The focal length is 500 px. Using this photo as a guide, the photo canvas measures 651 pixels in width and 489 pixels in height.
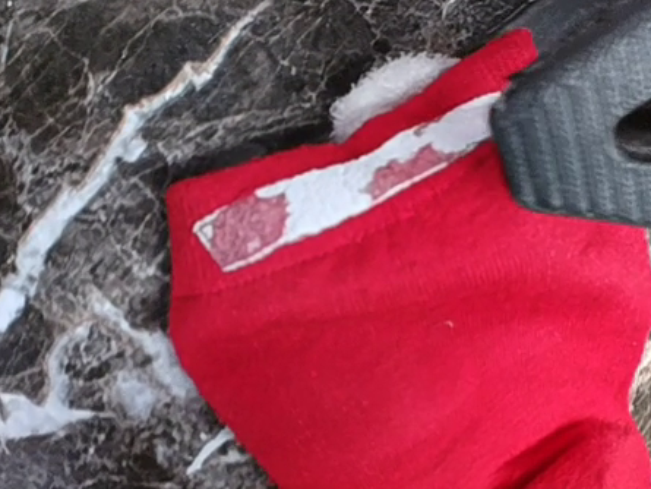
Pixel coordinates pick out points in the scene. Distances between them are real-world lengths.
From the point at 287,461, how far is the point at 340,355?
2.3cm

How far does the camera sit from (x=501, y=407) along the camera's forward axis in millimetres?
89

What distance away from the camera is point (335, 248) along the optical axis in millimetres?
73

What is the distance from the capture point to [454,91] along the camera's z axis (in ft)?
0.24

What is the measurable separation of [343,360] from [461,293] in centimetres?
2.1

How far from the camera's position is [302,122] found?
0.09 metres

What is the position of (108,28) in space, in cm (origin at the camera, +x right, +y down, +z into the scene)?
(-3.9, -3.9, 7.9)

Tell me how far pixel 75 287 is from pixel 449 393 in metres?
0.07

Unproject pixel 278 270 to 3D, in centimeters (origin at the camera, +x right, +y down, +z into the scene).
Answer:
(-0.7, 0.4, 7.3)

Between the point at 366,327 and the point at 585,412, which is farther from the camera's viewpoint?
the point at 585,412

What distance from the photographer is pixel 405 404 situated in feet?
0.27

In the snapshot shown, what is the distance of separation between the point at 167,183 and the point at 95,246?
0.02m

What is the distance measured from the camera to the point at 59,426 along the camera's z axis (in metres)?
0.08

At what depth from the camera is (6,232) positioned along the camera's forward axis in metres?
0.07

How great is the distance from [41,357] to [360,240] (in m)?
0.06

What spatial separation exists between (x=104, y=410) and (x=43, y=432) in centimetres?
1.3

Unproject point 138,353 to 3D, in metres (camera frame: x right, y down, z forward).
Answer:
(-0.033, 0.019, 0.082)

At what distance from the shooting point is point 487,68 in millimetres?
71

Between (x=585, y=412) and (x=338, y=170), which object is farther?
(x=585, y=412)

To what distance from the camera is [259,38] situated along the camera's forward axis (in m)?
0.09
